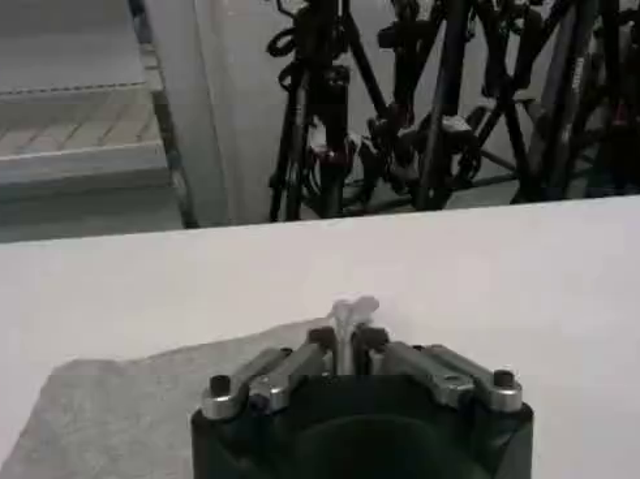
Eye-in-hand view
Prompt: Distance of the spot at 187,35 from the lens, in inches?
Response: 38.2 inches

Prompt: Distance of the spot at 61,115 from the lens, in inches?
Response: 27.7 inches

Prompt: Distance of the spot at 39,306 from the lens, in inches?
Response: 9.3 inches

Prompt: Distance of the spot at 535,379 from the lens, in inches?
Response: 7.1 inches

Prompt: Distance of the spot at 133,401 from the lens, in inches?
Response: 7.3 inches

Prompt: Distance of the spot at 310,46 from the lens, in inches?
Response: 25.4 inches

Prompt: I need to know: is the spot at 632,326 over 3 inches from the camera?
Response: yes

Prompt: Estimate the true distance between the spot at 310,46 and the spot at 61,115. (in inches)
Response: 16.2 inches

